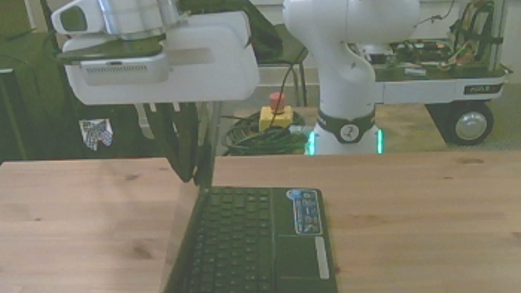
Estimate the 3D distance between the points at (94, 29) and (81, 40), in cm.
2.9
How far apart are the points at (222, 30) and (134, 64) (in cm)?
10.3
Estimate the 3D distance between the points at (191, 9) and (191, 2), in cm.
0.8
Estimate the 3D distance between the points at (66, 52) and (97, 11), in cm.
7.6
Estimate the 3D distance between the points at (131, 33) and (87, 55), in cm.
7.2
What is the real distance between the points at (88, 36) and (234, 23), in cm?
14.3
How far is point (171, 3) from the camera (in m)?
0.519
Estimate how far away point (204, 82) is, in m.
0.551
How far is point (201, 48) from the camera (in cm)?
53.5
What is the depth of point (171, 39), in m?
0.537
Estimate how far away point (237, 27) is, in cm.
52.6
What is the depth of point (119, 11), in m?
0.508
